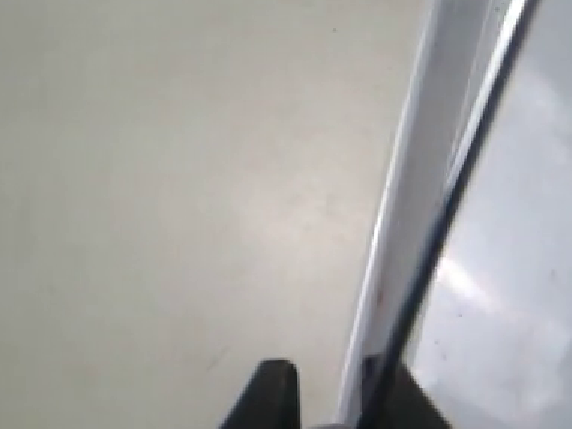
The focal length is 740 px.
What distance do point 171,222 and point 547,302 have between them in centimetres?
16.6

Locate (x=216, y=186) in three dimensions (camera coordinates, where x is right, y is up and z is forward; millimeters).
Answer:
(-26, 11, 283)

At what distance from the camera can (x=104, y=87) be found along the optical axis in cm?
34.5

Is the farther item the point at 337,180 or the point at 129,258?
the point at 129,258

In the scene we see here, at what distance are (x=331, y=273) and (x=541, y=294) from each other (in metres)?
0.074

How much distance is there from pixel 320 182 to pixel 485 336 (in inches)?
3.05

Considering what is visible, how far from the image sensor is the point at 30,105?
1.305 ft

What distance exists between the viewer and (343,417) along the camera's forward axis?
0.223m

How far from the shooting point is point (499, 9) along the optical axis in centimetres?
19.6

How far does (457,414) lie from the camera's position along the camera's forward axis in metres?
0.202

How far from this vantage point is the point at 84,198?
0.355 metres

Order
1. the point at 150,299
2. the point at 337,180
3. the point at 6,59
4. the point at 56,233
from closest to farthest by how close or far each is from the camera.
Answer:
the point at 337,180 < the point at 150,299 < the point at 56,233 < the point at 6,59

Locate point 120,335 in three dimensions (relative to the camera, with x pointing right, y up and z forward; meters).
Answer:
(-0.072, -0.053, 0.328)

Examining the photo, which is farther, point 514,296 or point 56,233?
point 56,233

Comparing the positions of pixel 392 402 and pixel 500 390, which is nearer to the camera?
pixel 392 402

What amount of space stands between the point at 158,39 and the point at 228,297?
116 mm

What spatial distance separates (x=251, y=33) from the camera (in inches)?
10.68

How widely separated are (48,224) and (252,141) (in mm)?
156

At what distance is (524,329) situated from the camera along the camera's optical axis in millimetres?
188

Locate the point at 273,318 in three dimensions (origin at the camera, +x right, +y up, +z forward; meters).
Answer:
(-0.004, -0.036, 0.259)

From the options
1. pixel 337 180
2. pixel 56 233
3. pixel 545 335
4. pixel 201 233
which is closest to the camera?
pixel 545 335

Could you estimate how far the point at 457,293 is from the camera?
0.203 m

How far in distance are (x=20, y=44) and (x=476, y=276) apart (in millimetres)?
306
